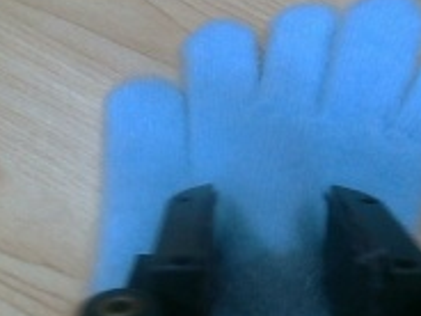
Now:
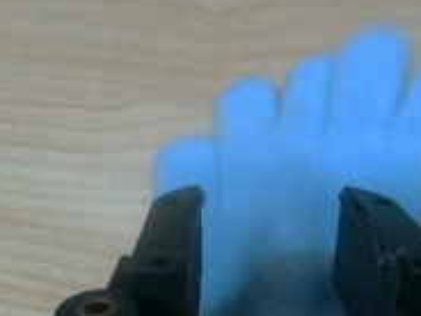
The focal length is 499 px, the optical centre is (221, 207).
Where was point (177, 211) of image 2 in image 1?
on the gripper
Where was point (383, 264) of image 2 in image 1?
on the gripper
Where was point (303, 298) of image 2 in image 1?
moved
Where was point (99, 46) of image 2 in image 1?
out of view
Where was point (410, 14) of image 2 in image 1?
out of view
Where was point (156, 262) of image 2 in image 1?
on the gripper
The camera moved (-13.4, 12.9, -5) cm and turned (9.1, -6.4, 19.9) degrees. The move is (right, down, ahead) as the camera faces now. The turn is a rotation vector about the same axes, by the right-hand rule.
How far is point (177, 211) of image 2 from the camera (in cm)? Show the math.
Same point in image 1: it moves with the camera, so can't triangulate
Depth by eye ~ 9.0 cm
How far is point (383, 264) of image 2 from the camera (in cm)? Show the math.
Same point in image 1: it moves with the camera, so can't triangulate
Depth by eye ~ 7.6 cm
